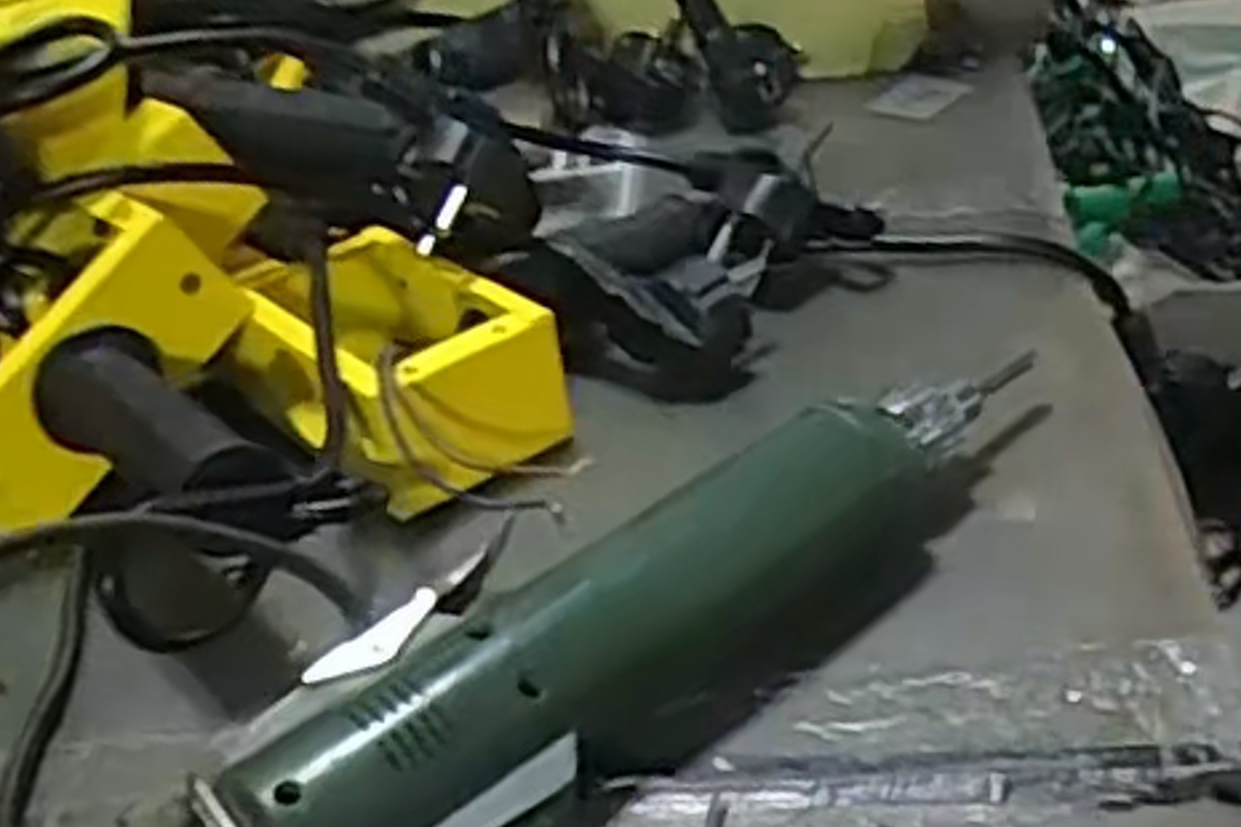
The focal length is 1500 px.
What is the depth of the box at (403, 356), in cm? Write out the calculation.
Opposite edges: (232, 375), (565, 375)
Physical size ≈ 10.1 cm
Size in the image = 565 - 232 = 333 px
Distance from the camera = focal length · physical size / size in the image = 1500 · 10.1 / 333 = 45.5 cm
